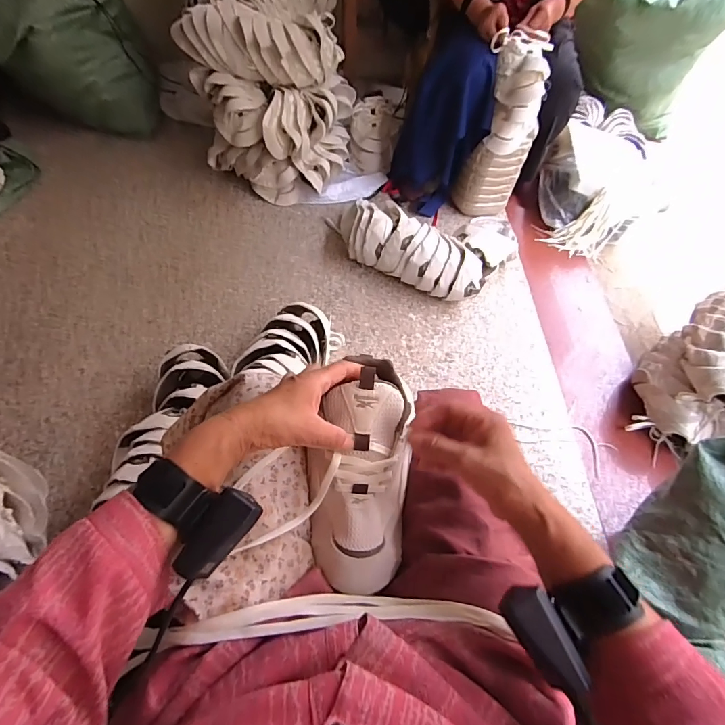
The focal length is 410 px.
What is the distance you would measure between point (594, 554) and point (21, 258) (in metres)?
1.414

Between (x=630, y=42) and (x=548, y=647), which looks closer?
(x=548, y=647)

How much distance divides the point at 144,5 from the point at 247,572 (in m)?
2.558

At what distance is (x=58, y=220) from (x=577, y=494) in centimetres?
153.8

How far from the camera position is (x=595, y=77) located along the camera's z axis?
69.61 inches

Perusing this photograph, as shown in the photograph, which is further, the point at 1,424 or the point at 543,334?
the point at 543,334

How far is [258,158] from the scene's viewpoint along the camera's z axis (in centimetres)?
125.4

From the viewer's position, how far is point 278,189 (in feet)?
4.304

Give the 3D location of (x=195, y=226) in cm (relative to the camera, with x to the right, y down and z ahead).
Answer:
(-50.3, -40.9, 124.8)

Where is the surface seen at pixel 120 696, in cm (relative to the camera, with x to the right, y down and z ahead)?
(-20.6, 28.4, 35.2)

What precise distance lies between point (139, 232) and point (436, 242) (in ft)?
2.833

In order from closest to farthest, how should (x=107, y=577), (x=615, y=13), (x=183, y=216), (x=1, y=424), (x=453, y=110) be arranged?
(x=107, y=577) → (x=1, y=424) → (x=453, y=110) → (x=183, y=216) → (x=615, y=13)

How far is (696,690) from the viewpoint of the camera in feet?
0.853

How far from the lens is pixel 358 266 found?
1211mm

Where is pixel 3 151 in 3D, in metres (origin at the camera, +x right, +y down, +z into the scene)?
(-1.126, -0.660, 1.296)

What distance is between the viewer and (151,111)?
1.467m

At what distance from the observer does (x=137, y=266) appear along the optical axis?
113.7 centimetres

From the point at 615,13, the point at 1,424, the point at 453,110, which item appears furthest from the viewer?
the point at 615,13

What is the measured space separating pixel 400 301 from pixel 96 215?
3.074 feet

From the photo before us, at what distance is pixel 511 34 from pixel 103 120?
4.296 feet

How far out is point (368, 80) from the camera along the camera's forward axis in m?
1.734

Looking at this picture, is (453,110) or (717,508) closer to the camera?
(717,508)

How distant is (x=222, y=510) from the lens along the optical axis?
1.047 feet
